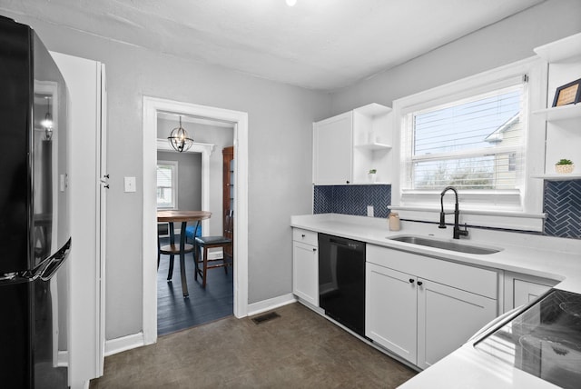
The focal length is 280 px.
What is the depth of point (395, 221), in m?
2.674
